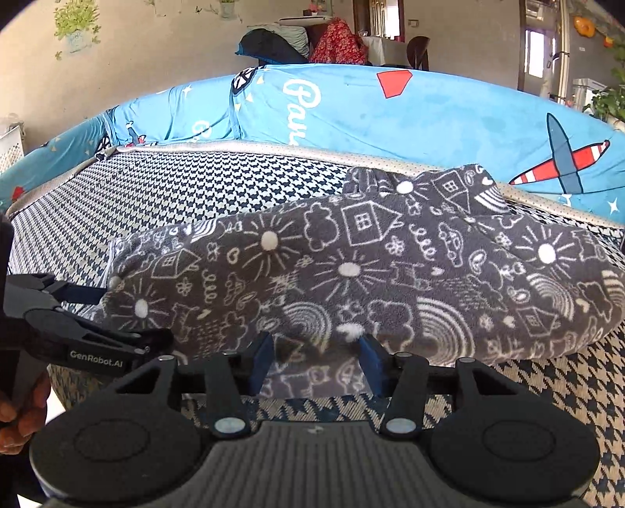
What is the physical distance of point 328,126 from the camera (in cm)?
48.0

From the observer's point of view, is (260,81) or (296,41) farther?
(296,41)

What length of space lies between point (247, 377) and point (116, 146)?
3.636 ft

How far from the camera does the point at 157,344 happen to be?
19.0 centimetres

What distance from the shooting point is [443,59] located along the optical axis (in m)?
2.944

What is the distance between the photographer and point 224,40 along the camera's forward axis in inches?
66.17

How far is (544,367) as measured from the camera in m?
0.167

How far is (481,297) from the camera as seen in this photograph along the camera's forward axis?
18.1 centimetres

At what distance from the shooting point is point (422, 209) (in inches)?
9.47

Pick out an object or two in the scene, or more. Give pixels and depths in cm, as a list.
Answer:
- blue sofa back cover (390, 109): 41.7 cm

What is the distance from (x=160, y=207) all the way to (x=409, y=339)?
0.442 m

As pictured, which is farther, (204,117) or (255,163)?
(204,117)

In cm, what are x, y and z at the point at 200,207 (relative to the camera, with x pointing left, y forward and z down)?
(17.3, 41.0, -9.6)

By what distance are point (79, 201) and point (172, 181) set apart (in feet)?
1.028

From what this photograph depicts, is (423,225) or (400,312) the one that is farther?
(423,225)

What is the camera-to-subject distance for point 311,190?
1.307 ft

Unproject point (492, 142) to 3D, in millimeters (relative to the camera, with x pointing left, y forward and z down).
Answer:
(-275, 356, -199)

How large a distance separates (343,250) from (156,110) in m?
0.809
